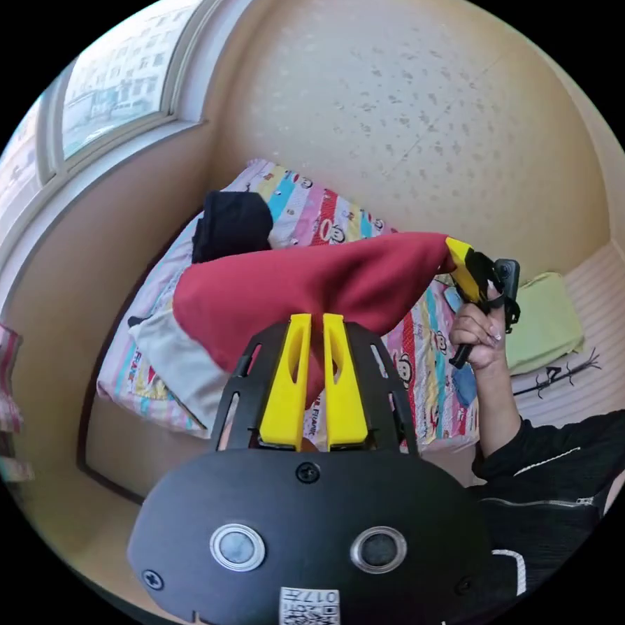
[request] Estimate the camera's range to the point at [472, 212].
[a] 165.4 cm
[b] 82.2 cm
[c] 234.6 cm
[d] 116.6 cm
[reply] d
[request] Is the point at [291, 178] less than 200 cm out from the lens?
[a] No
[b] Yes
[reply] b
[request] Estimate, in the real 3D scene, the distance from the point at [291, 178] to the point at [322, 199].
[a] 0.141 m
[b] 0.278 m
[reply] b
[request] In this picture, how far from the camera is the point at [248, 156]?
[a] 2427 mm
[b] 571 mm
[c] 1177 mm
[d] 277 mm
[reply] c
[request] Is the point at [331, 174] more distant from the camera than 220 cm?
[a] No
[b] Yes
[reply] a
